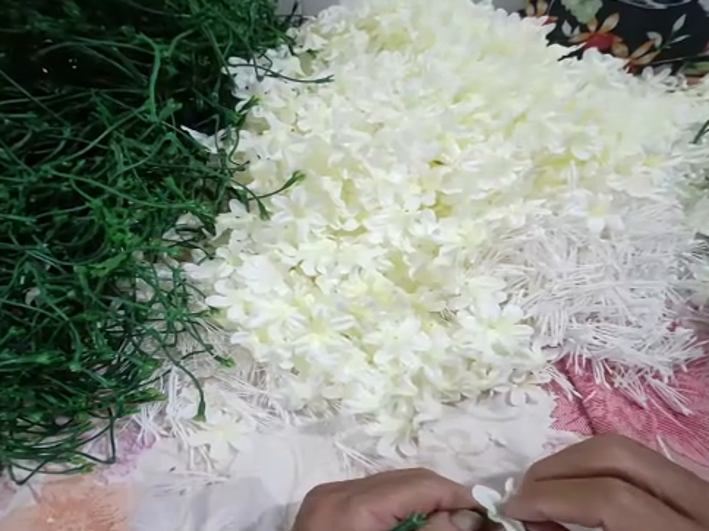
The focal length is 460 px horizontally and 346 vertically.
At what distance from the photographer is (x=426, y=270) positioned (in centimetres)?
25.5

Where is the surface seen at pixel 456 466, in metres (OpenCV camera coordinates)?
(0.052, 0.135, 0.221)

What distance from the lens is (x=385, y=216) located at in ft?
0.85

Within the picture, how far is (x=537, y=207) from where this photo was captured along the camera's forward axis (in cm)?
25.6

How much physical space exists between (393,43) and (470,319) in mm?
269

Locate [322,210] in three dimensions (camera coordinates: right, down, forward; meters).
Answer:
(-0.018, -0.039, 0.260)

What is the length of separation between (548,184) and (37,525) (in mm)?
354

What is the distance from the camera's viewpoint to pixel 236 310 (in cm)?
23.4

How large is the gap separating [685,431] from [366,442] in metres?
0.17

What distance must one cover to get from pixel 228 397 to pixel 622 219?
0.793 ft

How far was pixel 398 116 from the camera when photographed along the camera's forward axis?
0.28 metres

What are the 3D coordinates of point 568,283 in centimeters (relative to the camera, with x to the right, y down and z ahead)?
(11.0, 1.4, 24.5)

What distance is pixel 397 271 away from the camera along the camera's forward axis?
0.26 meters

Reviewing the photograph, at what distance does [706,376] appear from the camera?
25.9 centimetres

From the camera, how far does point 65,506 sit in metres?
0.21

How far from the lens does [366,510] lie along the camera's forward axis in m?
0.15

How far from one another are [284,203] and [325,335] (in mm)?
97
